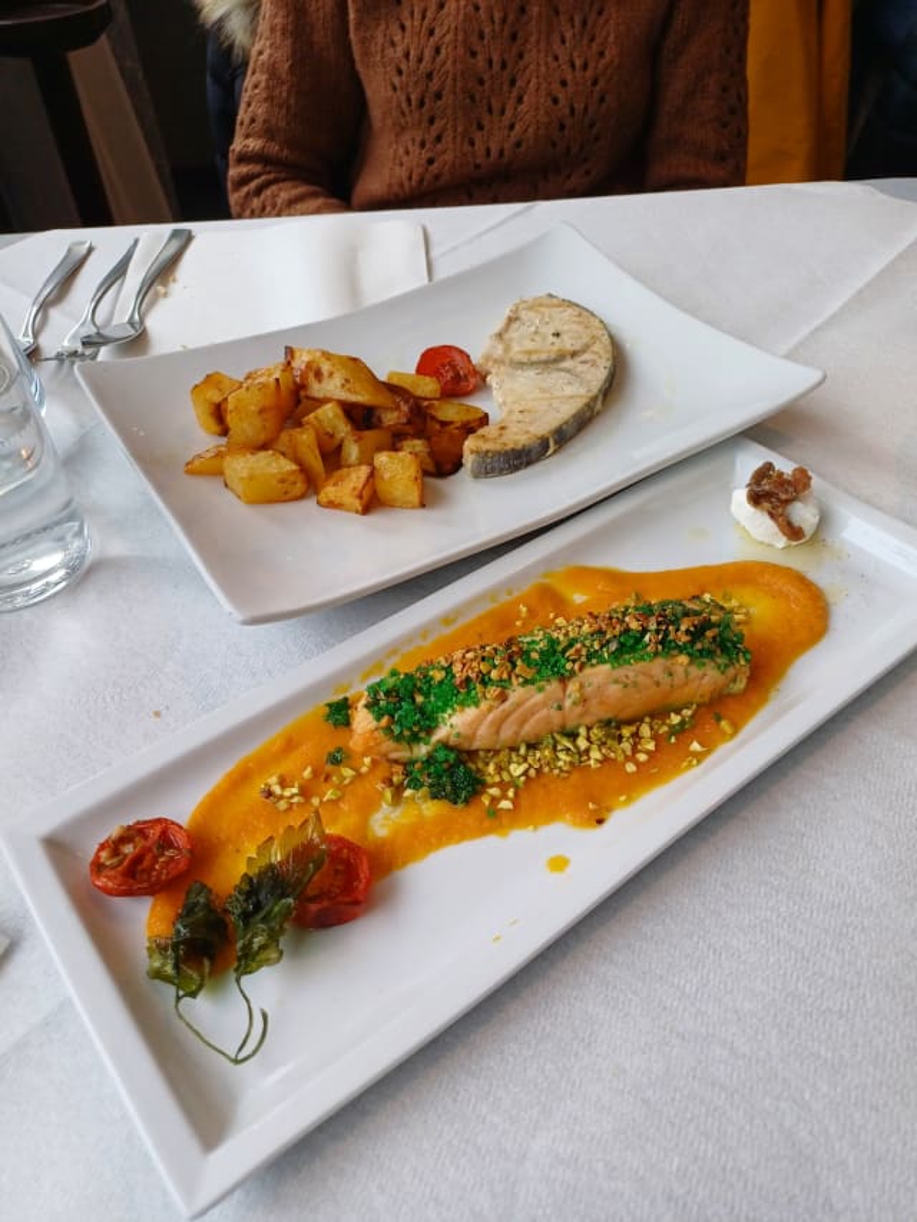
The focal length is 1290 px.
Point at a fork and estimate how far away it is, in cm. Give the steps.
Position in the image: (141, 295)
Edge pixels: (102, 347), (188, 229)
Apparent size = sqrt((188 - 102)^2 + (347 - 229)^2) = 146 px
Actual size ≈ 7.8 cm
Depth = focal length * actual size / apparent size = 1290 * 7.8 / 146 = 68.9 cm
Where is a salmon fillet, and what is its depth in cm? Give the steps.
Position in the image: (556, 681)
Edge pixels: (353, 727), (742, 638)
Apparent size = sqrt((742 - 353)^2 + (727 - 638)^2) = 399 px
Actual size ≈ 14.8 cm
Depth = focal length * actual size / apparent size = 1290 * 14.8 / 399 = 47.8 cm
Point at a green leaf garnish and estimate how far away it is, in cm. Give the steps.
Position in the image: (248, 923)
Edge pixels: (179, 1017), (314, 814)
Apparent size = sqrt((314 - 179)^2 + (1017 - 814)^2) = 244 px
Actual size ≈ 7.9 cm
Depth = focal length * actual size / apparent size = 1290 * 7.9 / 244 = 41.8 cm
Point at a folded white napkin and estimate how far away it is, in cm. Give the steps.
Position in the image: (270, 280)
Edge pixels: (115, 311), (424, 245)
Apparent size = sqrt((424 - 115)^2 + (311 - 245)^2) = 316 px
Actual size ≈ 17.7 cm
Depth = focal length * actual size / apparent size = 1290 * 17.7 / 316 = 72.3 cm
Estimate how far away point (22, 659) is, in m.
0.519
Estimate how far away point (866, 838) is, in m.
0.448
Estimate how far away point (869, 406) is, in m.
0.628
